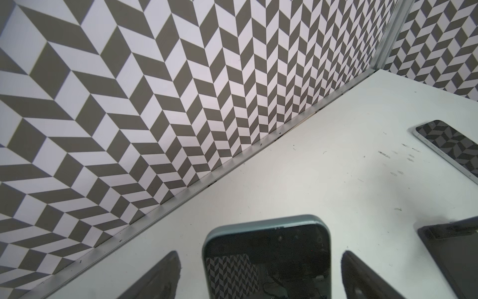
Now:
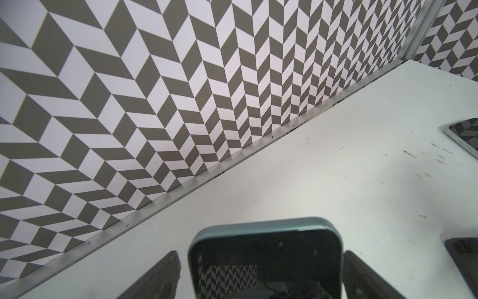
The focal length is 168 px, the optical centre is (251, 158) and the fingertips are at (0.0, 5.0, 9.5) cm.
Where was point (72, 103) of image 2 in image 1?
[68, 123]
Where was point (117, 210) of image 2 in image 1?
[110, 226]
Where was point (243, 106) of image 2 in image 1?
[232, 117]
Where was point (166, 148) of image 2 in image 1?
[159, 161]
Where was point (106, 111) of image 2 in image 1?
[100, 129]
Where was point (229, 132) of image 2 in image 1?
[219, 142]
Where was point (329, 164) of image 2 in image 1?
[315, 167]
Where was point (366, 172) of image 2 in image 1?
[348, 173]
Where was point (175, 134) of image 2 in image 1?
[167, 147]
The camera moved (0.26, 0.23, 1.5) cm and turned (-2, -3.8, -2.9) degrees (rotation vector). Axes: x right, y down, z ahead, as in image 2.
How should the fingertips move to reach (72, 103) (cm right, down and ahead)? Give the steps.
In image 1: (68, 123)
Lens distortion: small
Corrected for the turn = (68, 123) rotated by (2, 3.8, 2.9) degrees = (91, 111)
Shift in x = 91 − 72 = 19 px
Pixels from centre = 91 − 251 = -160 px
Depth = (focal length × move right − pixels from centre × move ahead) ÷ shift = (168 × 0.26 − (-160) × 1.5) ÷ 19 = (43.68 − (-240)) ÷ 19 = 283.68 ÷ 19 = 14.9 cm
Right of the camera ≈ -16.0 cm
Down from the camera ≈ -4.7 cm
Offset = (right, down, depth) − fingertips = (-16.0, -4.7, 14.9) − (0.0, 5.0, 9.5) = (-16.0, -9.7, 5.4) cm
Between the fingers? no
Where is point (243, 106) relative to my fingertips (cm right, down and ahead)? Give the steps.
In image 1: (232, 117)
Lens distortion: small
Corrected for the turn = (232, 117) rotated by (2, 3.8, 2.9) degrees = (245, 110)
Shift in y = 110 − 106 = 4 px, too small to triangulate
Estimated depth ≈ 27.3 cm
Right of the camera ≈ -1.4 cm
Down from the camera ≈ -8.0 cm
Offset = (right, down, depth) − fingertips = (-1.4, -8.0, 27.3) − (0.0, 5.0, 9.5) = (-1.4, -13.0, 17.8) cm
Between the fingers? no
